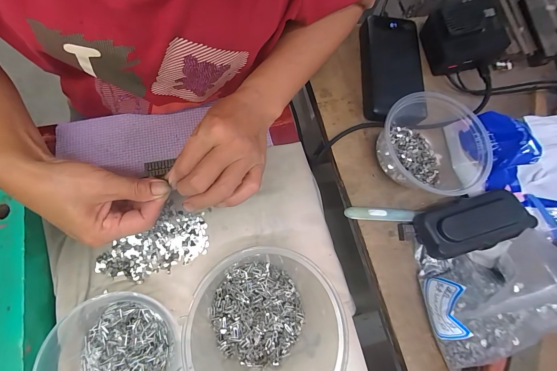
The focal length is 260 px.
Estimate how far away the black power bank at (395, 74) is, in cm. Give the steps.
Endpoints: (377, 15), (382, 122)
Actual span ≈ 14.6 cm
Span in pixels = √((382 − 377)² + (122 − 15)²) = 107 px
Depth = focal length × actual span / span in pixels = 260 × 14.6 / 107 = 35.5 cm
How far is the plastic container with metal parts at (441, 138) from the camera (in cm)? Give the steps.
Endpoints: (375, 147), (492, 147)
Actual span ≈ 13.4 cm
Span in pixels = 492 − 375 = 117 px
Depth = focal length × actual span / span in pixels = 260 × 13.4 / 117 = 29.8 cm
